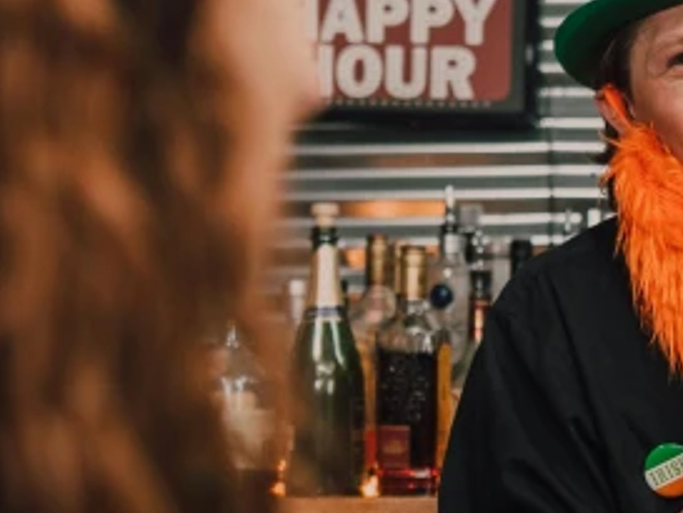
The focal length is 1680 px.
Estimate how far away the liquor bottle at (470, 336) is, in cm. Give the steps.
Opposite edges: (481, 268), (457, 405)
Actual size ≈ 23.5 cm
Apparent size = √((481 - 457)² + (405 - 268)²) = 139 px
Distance = focal length · actual size / apparent size = 1680 · 23.5 / 139 = 284.0 cm
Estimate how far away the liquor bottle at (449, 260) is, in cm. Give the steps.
Opposite edges: (449, 185), (457, 356)
Actual size ≈ 30.1 cm
Apparent size = √((457 - 449)² + (356 - 185)²) = 171 px
Distance = focal length · actual size / apparent size = 1680 · 30.1 / 171 = 295.7 cm
